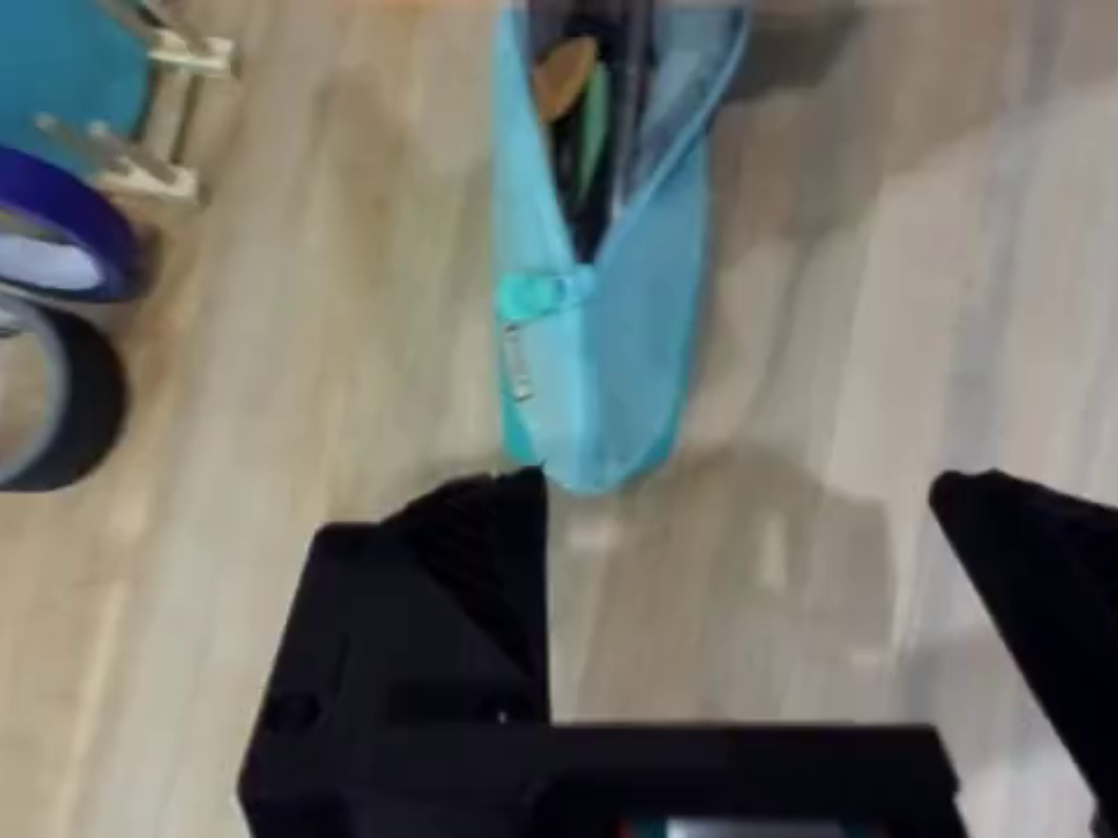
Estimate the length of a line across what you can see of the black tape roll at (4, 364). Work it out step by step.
Actual size ≈ 8.9 cm
Endpoints: (4, 294), (4, 489)
Apparent size = 489 - 294 = 195 px
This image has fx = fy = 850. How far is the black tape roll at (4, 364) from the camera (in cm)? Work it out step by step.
Depth = focal length * actual size / apparent size = 850 * 8.9 / 195 = 38.8 cm
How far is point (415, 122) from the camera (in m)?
0.426
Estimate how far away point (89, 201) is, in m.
0.367
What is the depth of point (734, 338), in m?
0.402
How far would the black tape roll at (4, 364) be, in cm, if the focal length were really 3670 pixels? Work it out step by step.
Depth = focal length * actual size / apparent size = 3670 * 8.9 / 195 = 167.5 cm
